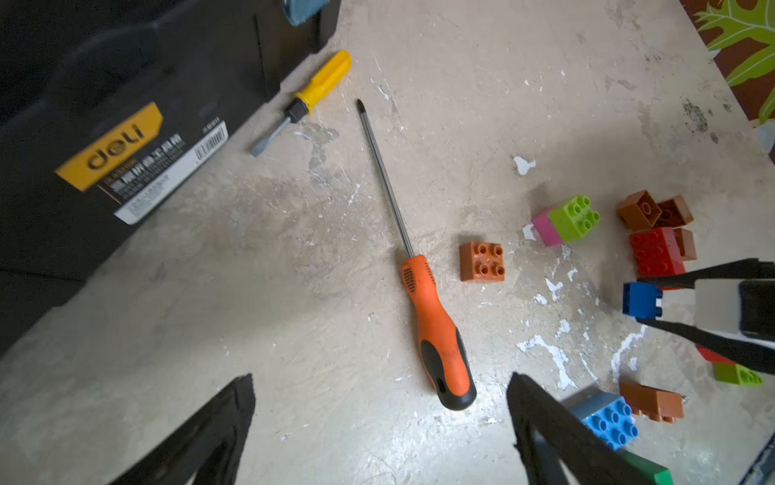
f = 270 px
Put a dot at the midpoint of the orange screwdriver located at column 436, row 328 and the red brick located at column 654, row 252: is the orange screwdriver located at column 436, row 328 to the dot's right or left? left
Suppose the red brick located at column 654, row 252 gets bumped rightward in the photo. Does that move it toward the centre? no
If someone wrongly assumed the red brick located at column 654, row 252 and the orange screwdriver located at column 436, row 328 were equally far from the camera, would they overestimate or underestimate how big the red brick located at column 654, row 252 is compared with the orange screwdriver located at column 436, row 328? underestimate
